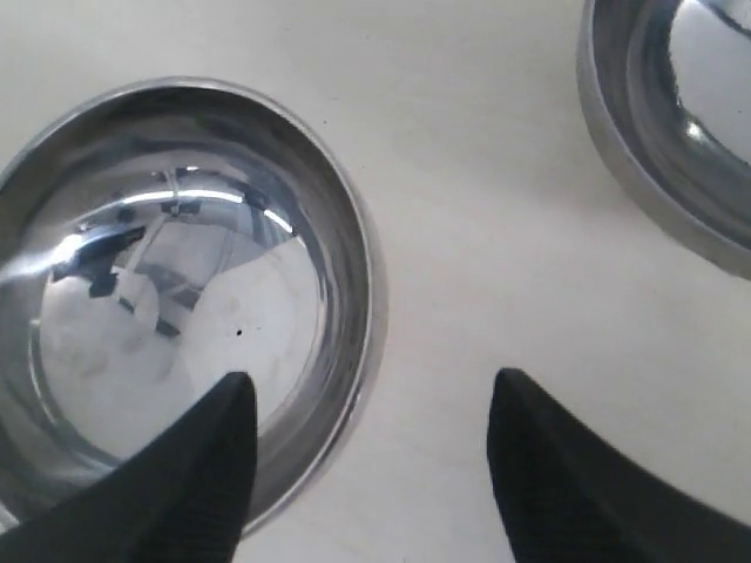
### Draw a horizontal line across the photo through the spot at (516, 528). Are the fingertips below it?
No.

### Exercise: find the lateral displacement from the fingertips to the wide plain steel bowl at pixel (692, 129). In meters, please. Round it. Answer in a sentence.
To be in line with the wide plain steel bowl at pixel (692, 129), the fingertips should slide 0.11 m to the right.

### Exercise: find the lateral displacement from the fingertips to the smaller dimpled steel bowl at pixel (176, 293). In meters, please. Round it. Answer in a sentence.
To be in line with the smaller dimpled steel bowl at pixel (176, 293), the fingertips should slide 0.08 m to the left.

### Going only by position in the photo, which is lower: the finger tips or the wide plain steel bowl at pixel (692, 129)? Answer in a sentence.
In the photo, the finger tips appear lower than the wide plain steel bowl at pixel (692, 129).

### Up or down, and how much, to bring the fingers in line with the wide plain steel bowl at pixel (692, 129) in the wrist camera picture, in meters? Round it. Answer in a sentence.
In the gripper's frame, the wide plain steel bowl at pixel (692, 129)'s up/down displacement from the approach line is 0.04 m up.

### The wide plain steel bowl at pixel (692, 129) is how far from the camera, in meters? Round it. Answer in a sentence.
Judging by eye, the wide plain steel bowl at pixel (692, 129) is 0.20 m from the camera.

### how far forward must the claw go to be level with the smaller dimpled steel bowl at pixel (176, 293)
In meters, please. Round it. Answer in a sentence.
Looking down the gripper's axis, the fingertips are behind the smaller dimpled steel bowl at pixel (176, 293) by 0.11 m.

